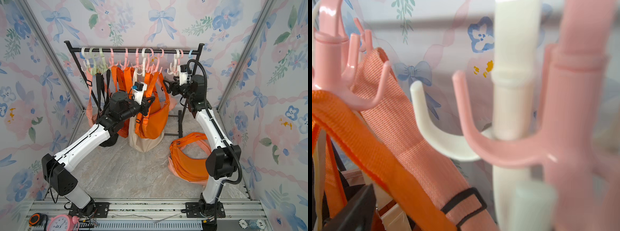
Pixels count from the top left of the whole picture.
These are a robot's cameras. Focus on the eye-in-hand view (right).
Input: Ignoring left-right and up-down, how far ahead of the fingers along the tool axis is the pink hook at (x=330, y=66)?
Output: 2.6cm
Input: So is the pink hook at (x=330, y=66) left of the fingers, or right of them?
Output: left
